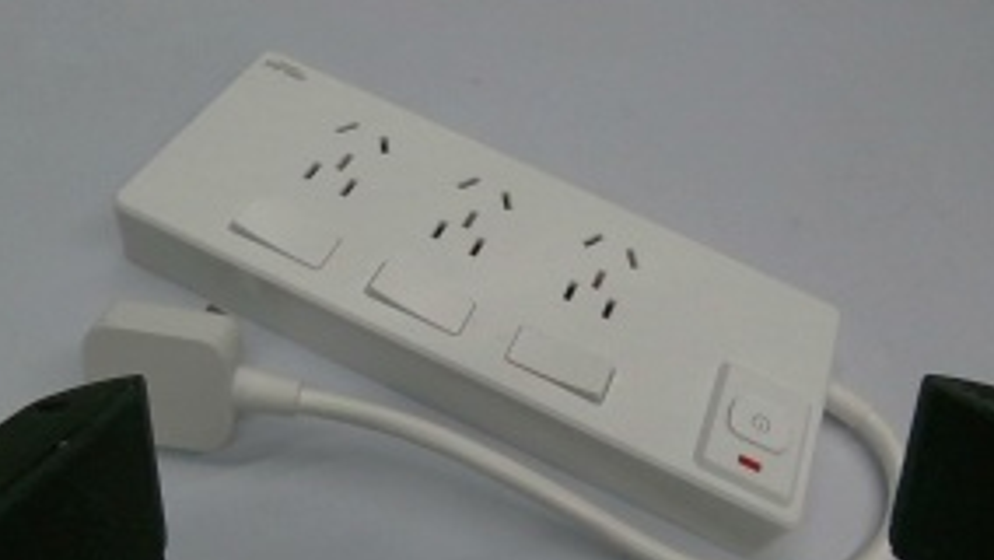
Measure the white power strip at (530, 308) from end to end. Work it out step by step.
True size ≈ 20.9 cm
Endpoints: (174, 142), (814, 441)
Size in pixels = √((814 - 174)² + (441 - 142)²) = 706 px
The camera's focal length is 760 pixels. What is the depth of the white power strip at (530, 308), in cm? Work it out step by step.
Depth = focal length · true size / size in pixels = 760 · 20.9 / 706 = 22.5 cm
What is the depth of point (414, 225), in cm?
23.0
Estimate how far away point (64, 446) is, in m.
0.074
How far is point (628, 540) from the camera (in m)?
0.204
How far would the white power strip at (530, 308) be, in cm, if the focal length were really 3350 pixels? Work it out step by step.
Depth = focal length · true size / size in pixels = 3350 · 20.9 / 706 = 99.2 cm
